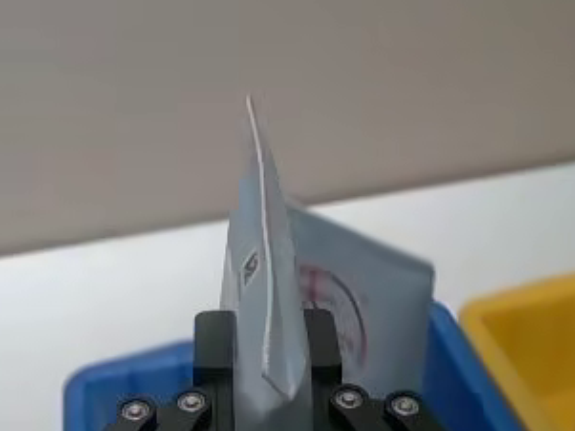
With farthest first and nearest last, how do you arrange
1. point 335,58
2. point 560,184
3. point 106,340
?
point 560,184 → point 335,58 → point 106,340

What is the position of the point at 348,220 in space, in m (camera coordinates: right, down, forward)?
(0.042, 0.004, 0.529)

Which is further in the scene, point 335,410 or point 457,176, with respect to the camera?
point 457,176

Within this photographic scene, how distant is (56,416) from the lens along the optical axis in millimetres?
393

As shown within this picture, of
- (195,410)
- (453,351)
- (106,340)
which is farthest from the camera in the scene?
(106,340)

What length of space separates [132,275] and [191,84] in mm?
131

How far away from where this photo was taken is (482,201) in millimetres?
544

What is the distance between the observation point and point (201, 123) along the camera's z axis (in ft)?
1.626

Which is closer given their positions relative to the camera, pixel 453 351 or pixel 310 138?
pixel 453 351

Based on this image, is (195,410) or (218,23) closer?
(195,410)

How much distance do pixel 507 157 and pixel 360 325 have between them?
0.386 m

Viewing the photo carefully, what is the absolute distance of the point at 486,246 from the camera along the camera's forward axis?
501mm

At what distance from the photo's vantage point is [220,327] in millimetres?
163

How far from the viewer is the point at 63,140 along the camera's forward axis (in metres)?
0.476

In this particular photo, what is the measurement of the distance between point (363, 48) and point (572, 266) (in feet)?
0.627

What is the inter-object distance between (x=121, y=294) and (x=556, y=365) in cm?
26.0

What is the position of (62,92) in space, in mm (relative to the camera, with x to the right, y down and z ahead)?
(-139, -76, 458)

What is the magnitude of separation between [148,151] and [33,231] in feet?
0.323

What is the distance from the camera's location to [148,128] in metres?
0.488

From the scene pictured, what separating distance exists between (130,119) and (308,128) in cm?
12.1

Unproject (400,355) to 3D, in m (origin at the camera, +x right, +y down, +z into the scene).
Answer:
(0.033, 0.042, 0.224)

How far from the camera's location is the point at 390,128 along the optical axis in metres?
0.536

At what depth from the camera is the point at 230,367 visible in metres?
0.154
